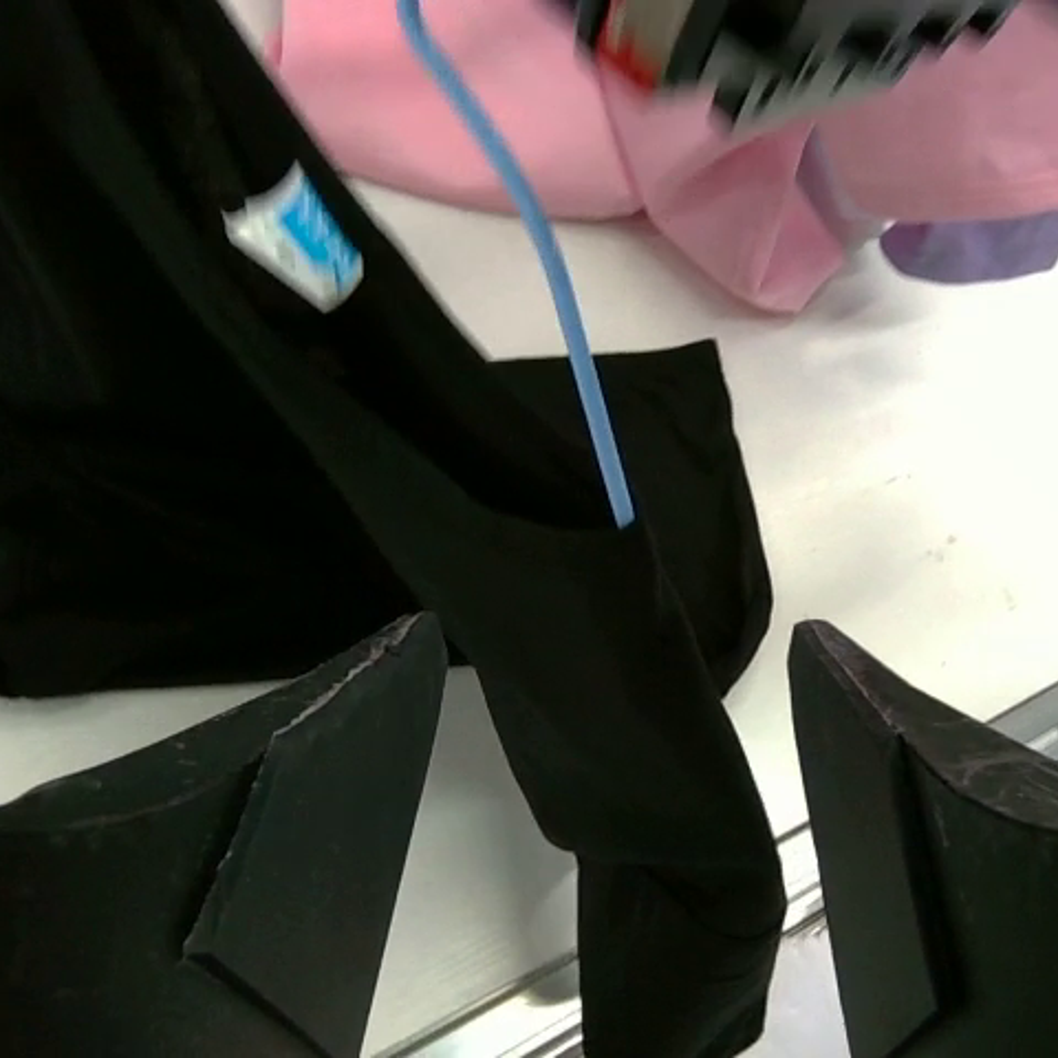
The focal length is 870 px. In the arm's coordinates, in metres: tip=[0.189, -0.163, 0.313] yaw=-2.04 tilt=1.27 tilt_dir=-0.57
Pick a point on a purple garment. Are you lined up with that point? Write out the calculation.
Purple garment: at (992, 243)
Spot straight below the gripper: (453, 785)
Offset right in the picture ≈ 0.252 m
Offset up in the picture ≈ 0.278 m
Picture right, in the arm's axes = (cos(yaw), sin(yaw)) = (cos(-2.04), sin(-2.04)) = (-0.452, -0.892)
Picture up, in the arm's axes = (-sin(yaw), cos(yaw)) = (0.892, -0.452)
Move = offset right * picture right + offset up * picture up = 0.252 * (-0.452, -0.892) + 0.278 * (0.892, -0.452) = (0.134, -0.350) m
Goal = tip + move = (0.189, -0.163) + (0.134, -0.350) = (0.323, -0.513) m
Length of the move = sqrt(0.134^2 + (-0.350)^2) = 0.375 m
Lined up (within 0.02 m)? 0.375 >= 0.02, so no
